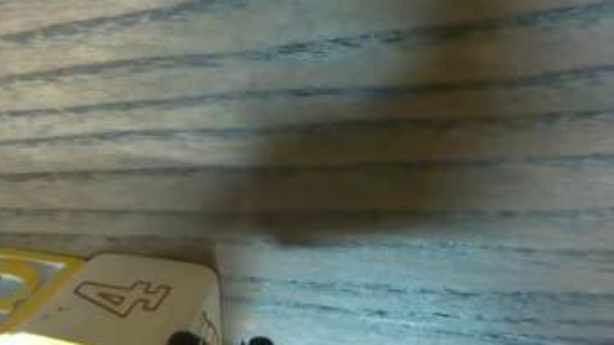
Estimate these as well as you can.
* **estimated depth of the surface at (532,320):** 11 cm
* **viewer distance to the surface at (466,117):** 10 cm
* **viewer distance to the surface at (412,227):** 11 cm
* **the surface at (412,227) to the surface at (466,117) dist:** 2 cm
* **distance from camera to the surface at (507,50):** 10 cm
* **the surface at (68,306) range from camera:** 10 cm
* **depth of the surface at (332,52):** 10 cm
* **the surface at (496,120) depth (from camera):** 10 cm
